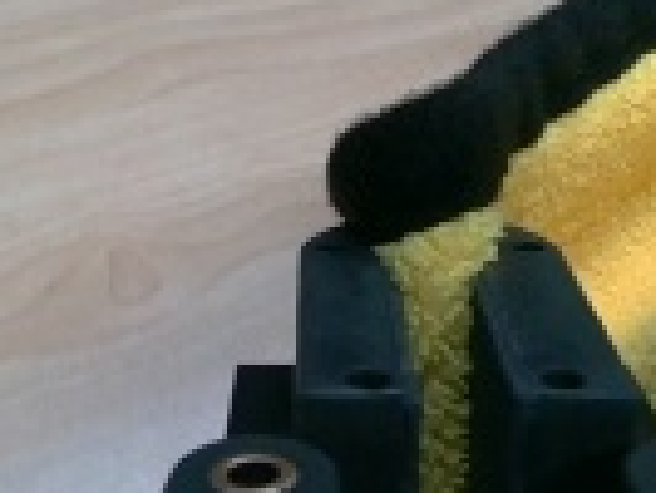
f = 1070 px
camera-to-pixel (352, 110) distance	28.6 centimeters
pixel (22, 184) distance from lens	23.4 centimeters
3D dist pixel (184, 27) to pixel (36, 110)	5.6 centimeters
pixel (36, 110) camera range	25.0 centimeters
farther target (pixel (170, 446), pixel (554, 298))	pixel (170, 446)
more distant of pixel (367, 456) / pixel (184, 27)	pixel (184, 27)
